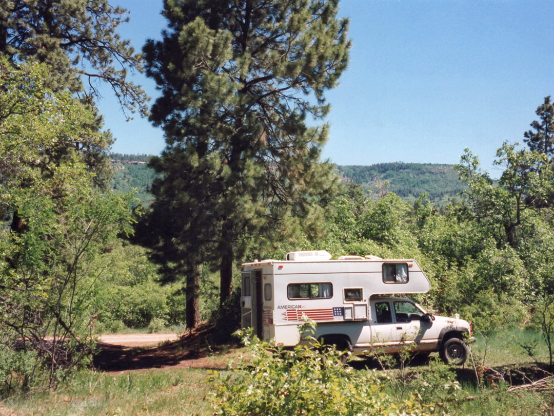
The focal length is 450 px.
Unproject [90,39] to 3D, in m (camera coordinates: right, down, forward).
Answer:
(-7.24, -6.51, 17.38)

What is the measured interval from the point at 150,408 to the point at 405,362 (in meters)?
7.49

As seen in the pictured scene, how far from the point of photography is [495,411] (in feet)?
23.8

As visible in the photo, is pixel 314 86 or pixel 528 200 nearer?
pixel 314 86

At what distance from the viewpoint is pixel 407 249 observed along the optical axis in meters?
21.0

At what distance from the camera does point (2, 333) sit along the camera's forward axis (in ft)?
26.8

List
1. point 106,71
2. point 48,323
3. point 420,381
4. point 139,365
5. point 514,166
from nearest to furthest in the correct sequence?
point 420,381 → point 48,323 → point 139,365 → point 106,71 → point 514,166

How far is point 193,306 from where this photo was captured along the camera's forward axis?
18.2 metres

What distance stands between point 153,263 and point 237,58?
7973 millimetres

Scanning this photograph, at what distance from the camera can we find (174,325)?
89.0ft

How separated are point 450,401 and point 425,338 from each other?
17.4 feet

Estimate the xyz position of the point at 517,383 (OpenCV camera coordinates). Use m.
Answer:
(5.25, 3.83, 9.77)

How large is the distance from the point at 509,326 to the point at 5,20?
68.0 ft

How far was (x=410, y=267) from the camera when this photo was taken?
40.2 ft

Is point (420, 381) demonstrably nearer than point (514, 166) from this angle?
Yes

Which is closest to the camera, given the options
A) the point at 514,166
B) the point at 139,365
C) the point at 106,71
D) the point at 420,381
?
the point at 420,381

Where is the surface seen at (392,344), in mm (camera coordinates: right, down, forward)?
(2862, 3385, 11148)

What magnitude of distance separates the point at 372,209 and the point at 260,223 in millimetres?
11293

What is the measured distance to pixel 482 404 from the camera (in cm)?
752

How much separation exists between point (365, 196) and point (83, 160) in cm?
2562

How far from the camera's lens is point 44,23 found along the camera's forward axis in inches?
628

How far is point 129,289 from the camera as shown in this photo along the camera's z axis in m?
21.5

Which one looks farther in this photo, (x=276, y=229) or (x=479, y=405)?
(x=276, y=229)
